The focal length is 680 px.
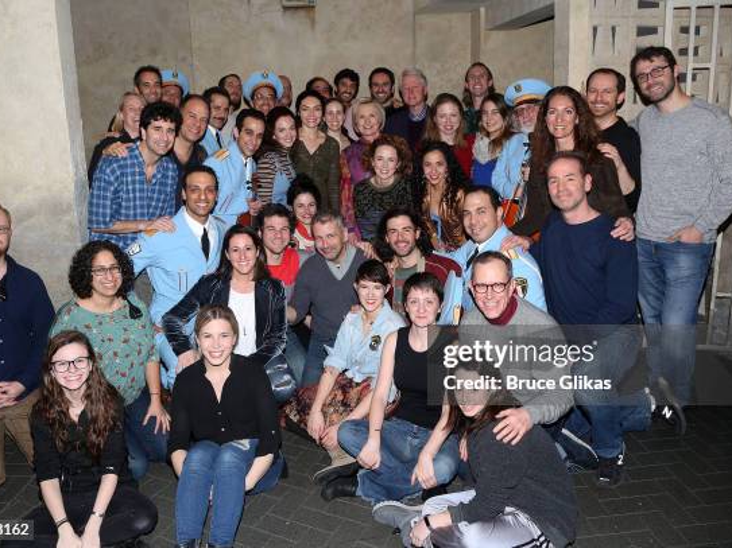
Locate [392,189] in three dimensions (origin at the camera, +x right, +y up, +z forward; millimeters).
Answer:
(247, 781, 6271)

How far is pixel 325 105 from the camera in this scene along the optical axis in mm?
7797

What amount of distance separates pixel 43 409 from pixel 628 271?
392 cm

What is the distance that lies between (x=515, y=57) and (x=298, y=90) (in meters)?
4.05

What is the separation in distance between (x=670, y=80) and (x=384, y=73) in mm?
4390

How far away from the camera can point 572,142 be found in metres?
5.44

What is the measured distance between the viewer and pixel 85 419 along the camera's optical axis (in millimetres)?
4140

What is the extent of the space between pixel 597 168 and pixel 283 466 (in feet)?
10.8

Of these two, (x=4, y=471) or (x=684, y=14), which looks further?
(x=684, y=14)

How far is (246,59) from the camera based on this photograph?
41.6 feet

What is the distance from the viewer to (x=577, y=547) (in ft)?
13.9

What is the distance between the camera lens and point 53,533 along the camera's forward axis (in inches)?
158

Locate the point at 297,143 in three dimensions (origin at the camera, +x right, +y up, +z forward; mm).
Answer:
(-717, 1362, 7089)

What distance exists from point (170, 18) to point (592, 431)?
35.2ft

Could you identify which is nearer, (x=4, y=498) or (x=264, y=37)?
(x=4, y=498)

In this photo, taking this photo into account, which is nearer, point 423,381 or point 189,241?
point 423,381

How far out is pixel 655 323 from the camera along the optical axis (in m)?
6.04

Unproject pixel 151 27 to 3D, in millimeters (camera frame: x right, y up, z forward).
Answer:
(-3883, 4468, 12273)

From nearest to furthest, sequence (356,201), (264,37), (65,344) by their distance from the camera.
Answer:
1. (65,344)
2. (356,201)
3. (264,37)

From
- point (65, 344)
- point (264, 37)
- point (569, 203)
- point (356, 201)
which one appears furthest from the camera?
point (264, 37)

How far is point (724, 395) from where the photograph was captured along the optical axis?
6.26 meters

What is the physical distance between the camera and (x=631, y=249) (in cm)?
479

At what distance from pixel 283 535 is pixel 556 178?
120 inches
